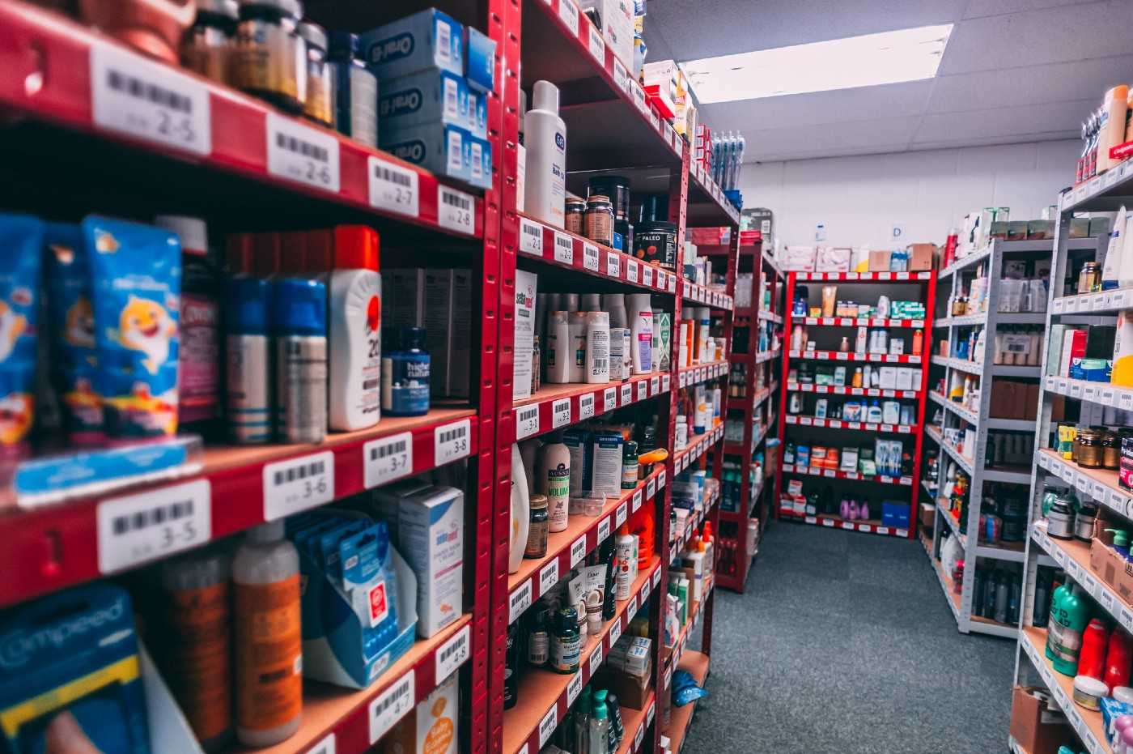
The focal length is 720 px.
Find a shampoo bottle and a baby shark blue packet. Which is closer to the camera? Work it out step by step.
Shampoo bottle: pixel (545, 156), depth ≈ 104.3 cm
Baby shark blue packet: pixel (135, 325), depth ≈ 48.6 cm
Depths: 48.6 < 104.3
Closer: baby shark blue packet
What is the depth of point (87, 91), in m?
0.422
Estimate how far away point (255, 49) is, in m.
0.541
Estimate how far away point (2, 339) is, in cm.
43.3
